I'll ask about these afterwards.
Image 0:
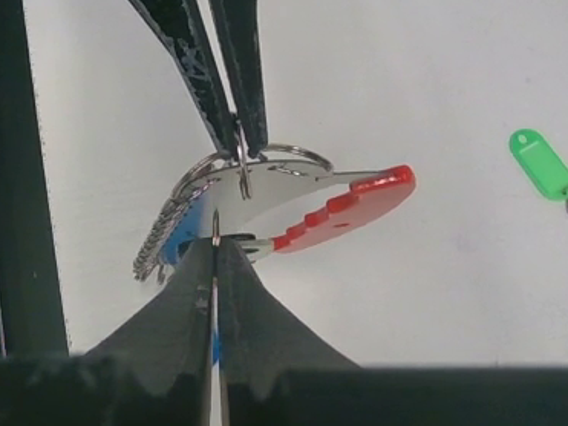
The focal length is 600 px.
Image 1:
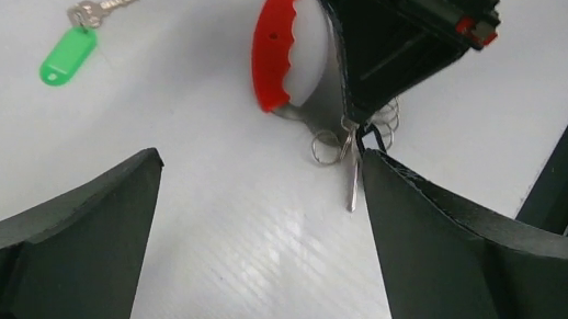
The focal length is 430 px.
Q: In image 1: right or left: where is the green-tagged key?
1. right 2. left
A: 2
